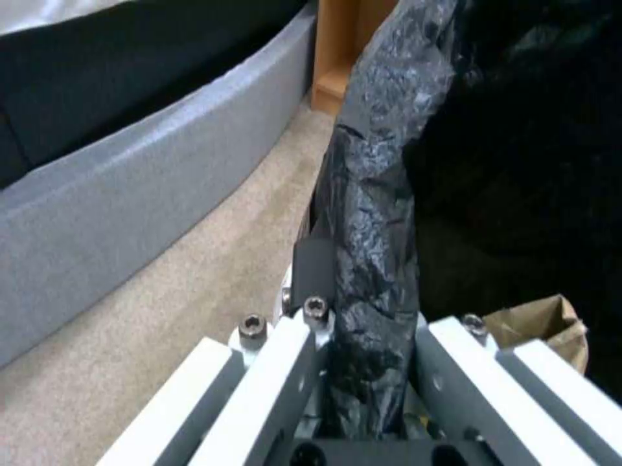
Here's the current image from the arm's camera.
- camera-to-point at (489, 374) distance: 6.9 cm.
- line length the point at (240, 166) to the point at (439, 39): 63.8 cm.
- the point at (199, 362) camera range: 7.9 cm.
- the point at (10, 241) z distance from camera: 39.3 cm.
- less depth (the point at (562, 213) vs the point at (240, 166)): The point at (562, 213).
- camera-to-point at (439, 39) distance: 11.1 cm.
